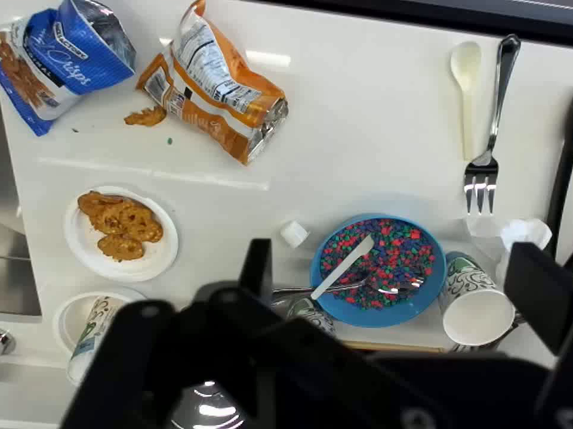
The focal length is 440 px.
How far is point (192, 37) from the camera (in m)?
0.444
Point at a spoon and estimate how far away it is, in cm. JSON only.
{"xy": [467, 54], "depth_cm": 49.6}
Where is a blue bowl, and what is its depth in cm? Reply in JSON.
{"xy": [369, 317], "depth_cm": 61.1}
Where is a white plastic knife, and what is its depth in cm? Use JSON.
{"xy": [364, 248], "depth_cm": 56.8}
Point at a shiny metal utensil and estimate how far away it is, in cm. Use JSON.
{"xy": [480, 173], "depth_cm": 55.9}
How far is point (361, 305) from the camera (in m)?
0.618
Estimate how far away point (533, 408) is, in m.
0.075
